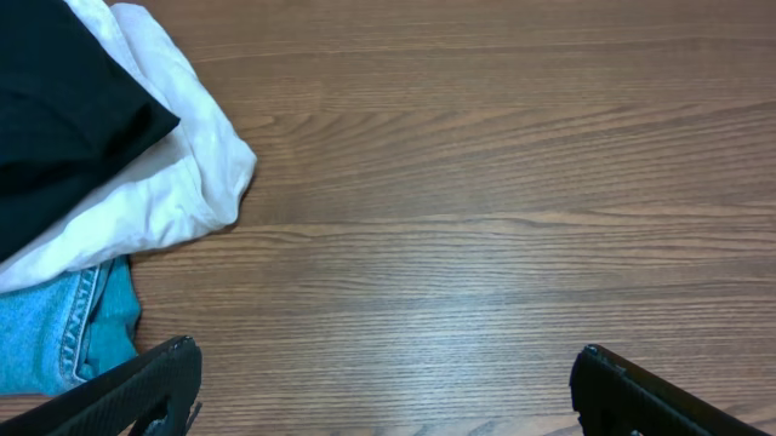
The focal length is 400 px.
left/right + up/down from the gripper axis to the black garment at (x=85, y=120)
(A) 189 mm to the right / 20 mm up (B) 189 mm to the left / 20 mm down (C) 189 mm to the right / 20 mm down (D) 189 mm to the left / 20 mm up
D

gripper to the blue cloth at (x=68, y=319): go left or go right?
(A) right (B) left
B

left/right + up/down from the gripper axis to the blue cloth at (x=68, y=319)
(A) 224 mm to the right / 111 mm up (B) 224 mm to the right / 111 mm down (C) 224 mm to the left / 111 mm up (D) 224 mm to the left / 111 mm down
D

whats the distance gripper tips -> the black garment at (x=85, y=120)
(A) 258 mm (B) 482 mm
A

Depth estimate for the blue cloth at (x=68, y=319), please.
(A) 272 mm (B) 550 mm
A

